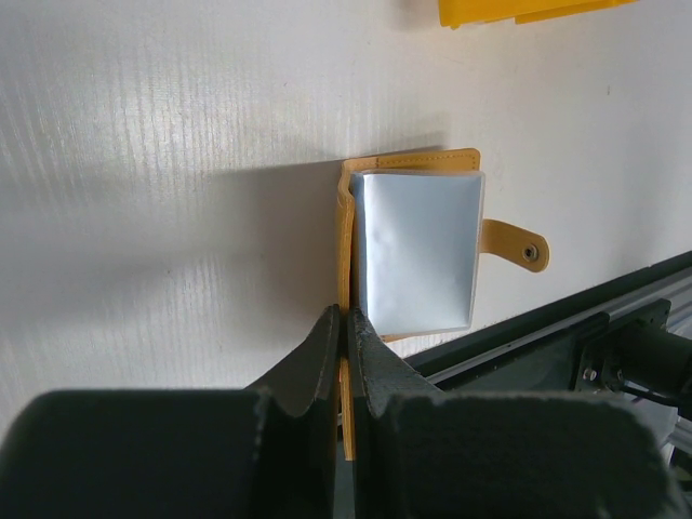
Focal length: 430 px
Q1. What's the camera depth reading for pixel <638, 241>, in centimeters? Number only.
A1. 41.4

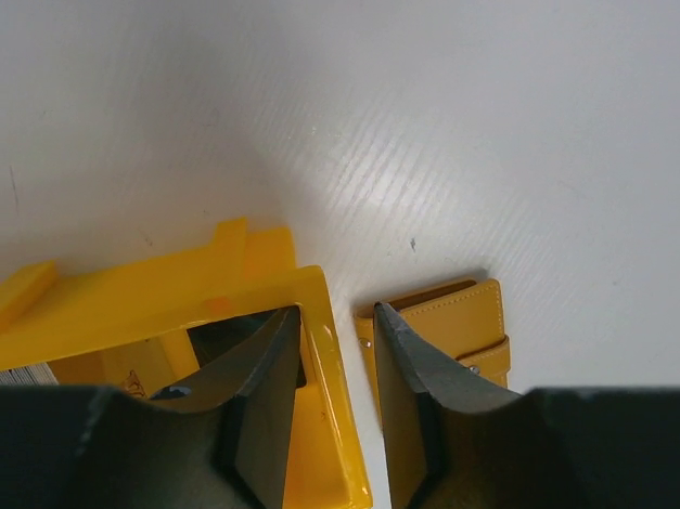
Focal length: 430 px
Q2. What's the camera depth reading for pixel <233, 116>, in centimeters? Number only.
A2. 18.0

